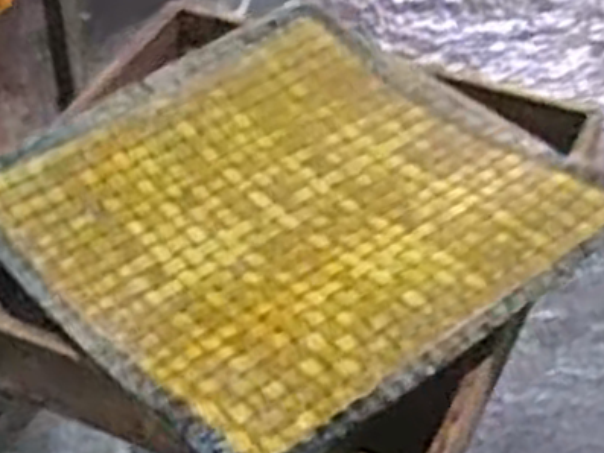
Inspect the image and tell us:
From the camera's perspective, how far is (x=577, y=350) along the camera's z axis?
1894 millimetres

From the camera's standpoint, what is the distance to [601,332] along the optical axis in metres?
1.92

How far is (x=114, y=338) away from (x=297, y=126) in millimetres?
346

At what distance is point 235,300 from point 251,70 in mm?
327

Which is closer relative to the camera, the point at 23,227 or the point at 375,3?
the point at 23,227

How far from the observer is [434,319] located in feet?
3.27

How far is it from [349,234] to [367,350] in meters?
0.15

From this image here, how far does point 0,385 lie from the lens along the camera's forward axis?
3.872 ft

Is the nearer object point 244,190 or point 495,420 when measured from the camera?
point 244,190

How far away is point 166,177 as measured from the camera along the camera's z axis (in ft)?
3.85

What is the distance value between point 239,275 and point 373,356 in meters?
0.17

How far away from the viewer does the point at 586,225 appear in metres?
1.08

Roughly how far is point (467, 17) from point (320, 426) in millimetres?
1838

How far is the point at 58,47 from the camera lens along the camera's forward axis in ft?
6.55

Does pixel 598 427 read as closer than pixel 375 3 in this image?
Yes

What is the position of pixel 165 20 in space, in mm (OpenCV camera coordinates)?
(-173, -261, 1457)

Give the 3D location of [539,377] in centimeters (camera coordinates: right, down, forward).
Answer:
(37.8, 24.1, 185.3)

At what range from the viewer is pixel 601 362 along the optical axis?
1878 millimetres

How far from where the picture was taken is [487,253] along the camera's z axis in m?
1.05

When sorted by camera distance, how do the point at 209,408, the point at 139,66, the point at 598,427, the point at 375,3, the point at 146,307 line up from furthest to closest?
the point at 375,3 → the point at 598,427 → the point at 139,66 → the point at 146,307 → the point at 209,408

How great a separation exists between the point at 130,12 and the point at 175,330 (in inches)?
78.29

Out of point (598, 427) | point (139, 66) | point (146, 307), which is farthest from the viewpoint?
point (598, 427)

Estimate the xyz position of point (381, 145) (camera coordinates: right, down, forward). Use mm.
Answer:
(82, -85, 1211)
